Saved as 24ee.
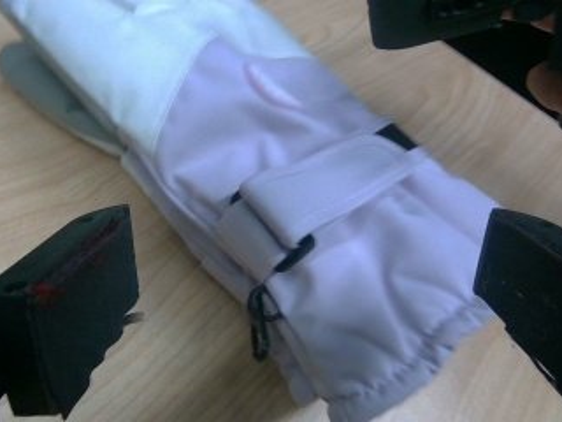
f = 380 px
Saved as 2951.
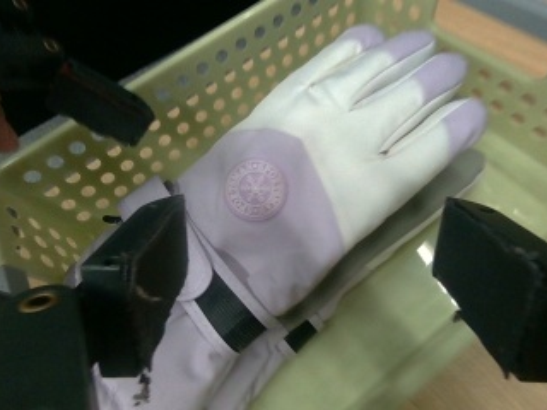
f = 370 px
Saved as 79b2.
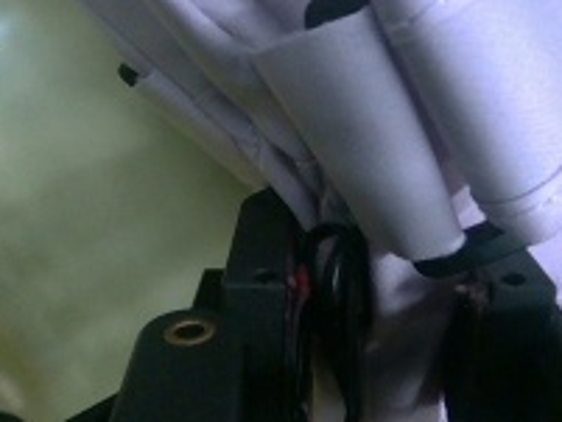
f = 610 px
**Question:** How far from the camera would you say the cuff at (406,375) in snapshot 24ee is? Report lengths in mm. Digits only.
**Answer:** 112

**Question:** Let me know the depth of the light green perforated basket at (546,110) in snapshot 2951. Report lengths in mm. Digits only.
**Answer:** 208

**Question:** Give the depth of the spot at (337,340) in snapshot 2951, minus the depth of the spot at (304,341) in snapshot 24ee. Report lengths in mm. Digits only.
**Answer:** 84

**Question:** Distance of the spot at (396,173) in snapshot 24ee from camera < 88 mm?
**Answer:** no

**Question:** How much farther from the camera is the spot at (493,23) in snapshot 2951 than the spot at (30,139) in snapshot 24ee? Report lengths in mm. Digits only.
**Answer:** 102

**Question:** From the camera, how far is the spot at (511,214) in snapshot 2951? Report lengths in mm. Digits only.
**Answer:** 218

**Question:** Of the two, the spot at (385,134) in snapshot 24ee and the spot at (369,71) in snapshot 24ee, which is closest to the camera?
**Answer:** spot at (385,134) in snapshot 24ee

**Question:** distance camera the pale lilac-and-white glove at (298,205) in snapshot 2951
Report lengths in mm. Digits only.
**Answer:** 173

